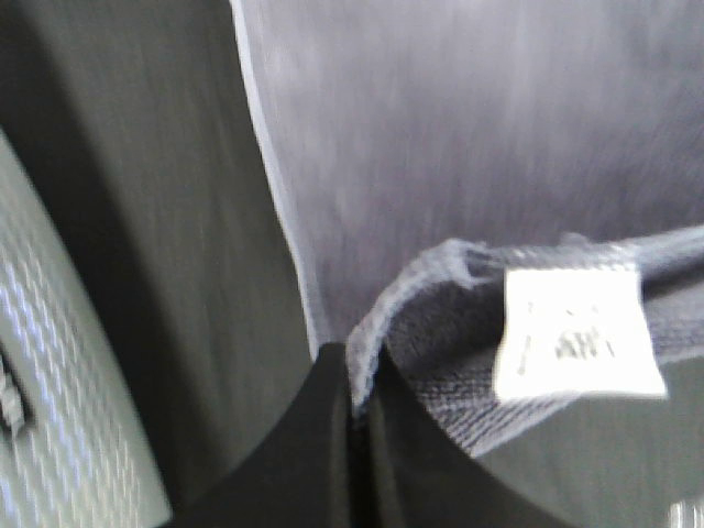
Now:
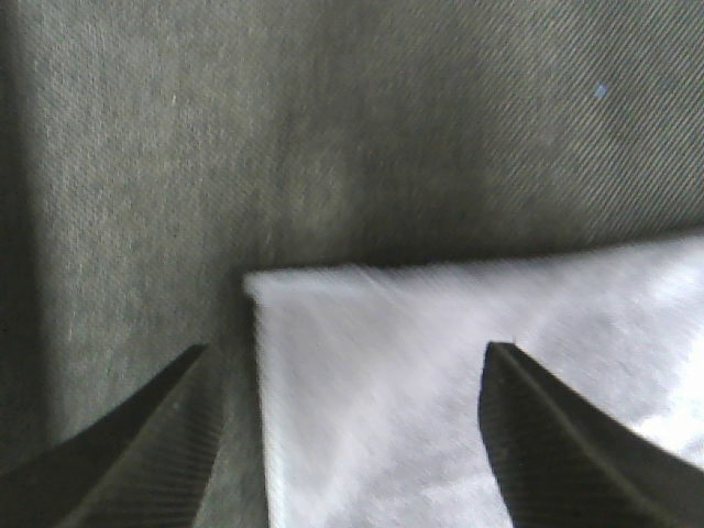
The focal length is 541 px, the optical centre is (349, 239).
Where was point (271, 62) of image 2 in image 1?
out of view
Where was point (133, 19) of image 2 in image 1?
out of view
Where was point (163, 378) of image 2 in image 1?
on the gripper
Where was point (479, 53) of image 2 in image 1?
out of view
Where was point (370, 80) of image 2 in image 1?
out of view
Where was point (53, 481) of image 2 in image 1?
on the gripper
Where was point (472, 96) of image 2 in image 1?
out of view
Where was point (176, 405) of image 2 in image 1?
on the gripper
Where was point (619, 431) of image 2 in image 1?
on the gripper
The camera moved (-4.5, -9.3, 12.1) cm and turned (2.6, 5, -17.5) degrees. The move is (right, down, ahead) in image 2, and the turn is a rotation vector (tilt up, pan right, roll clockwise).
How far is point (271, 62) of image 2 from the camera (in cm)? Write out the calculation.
Same point in image 1: out of view, so can't triangulate
Estimated depth: about 18.3 cm
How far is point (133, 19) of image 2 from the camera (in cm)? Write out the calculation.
Same point in image 1: out of view, so can't triangulate
Estimated depth: about 18.0 cm
